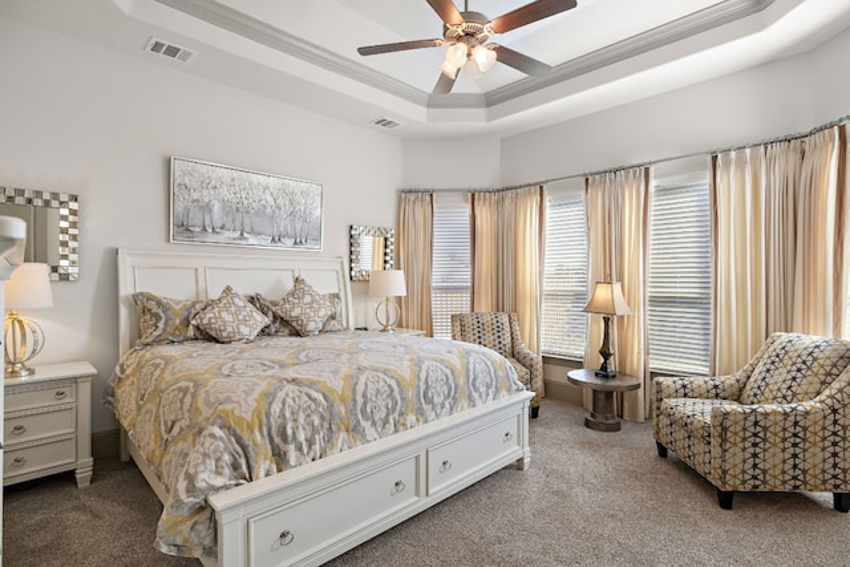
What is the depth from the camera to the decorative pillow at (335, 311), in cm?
429.7
